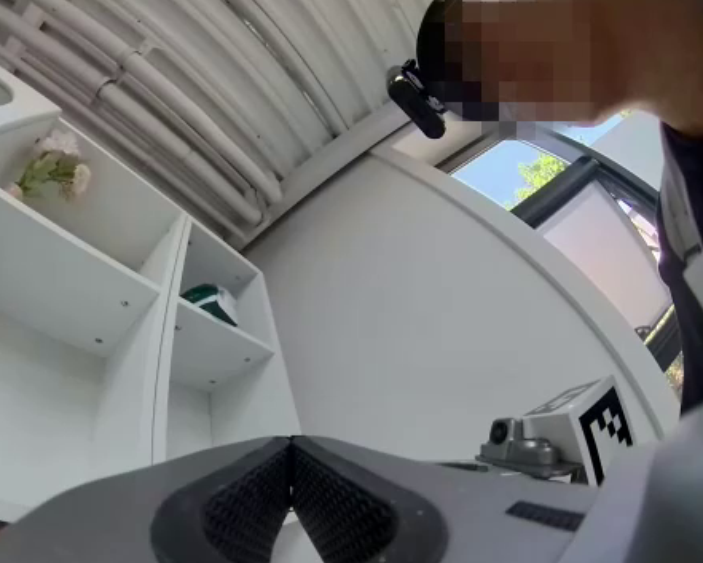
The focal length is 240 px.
Give me the range from the camera to point [310, 236]. Use inches.

53.2

Depth of point [338, 262] from the viewer in inches?

45.1

Now determine: point [383, 407] or point [158, 348], which is farther from the camera?

point [383, 407]

Distance of point [126, 412] relative to the pack near [204, 299] in inches?

9.6

Is the pack near [204, 299] or is point [292, 160] the farther one from the camera?

point [292, 160]

How far would I have to move to get from point [158, 348] to point [383, 407] in a straight line in inches?

26.0

Depth estimate for point [126, 412], please. Use inches.

7.5

camera to point [255, 152] distance pls
Use inches.

56.6

